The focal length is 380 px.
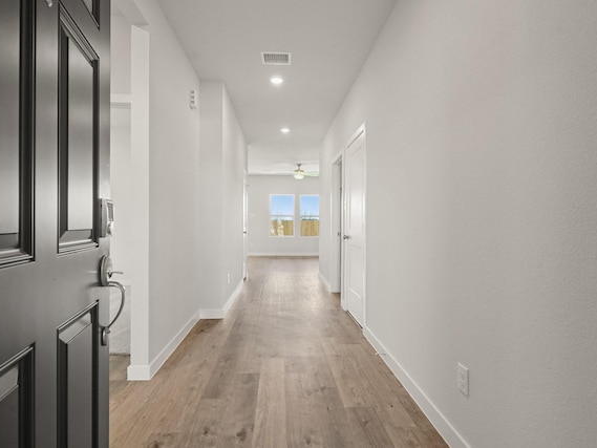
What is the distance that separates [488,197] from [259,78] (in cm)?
323

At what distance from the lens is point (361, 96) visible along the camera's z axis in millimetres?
3854

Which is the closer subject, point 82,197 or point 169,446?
point 82,197

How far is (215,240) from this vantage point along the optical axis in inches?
163

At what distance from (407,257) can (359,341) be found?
4.29 feet

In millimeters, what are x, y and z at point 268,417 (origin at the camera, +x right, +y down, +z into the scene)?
(-165, 1045, 2035)

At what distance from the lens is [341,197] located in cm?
554

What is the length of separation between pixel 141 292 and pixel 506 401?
83.7 inches

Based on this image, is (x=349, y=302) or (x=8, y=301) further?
(x=349, y=302)

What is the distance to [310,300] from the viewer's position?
17.2 ft

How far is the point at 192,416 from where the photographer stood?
2.04 metres

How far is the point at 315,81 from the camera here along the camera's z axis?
13.8 ft

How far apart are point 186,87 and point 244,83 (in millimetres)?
938

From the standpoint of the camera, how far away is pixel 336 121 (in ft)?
18.0

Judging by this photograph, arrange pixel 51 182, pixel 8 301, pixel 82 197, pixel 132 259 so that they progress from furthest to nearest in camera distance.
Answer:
pixel 132 259 → pixel 82 197 → pixel 51 182 → pixel 8 301

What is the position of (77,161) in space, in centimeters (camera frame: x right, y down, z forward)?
(-54, -15, 92)

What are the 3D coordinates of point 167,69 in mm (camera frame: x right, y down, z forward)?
(-1018, -1196, 2907)

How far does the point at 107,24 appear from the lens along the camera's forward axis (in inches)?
45.6

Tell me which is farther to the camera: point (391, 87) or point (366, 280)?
point (366, 280)

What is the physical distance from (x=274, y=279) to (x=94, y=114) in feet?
20.5

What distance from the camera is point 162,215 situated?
277cm

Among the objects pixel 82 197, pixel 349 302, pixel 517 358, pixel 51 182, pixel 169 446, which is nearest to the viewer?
pixel 51 182

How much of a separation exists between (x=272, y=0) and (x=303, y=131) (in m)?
3.85
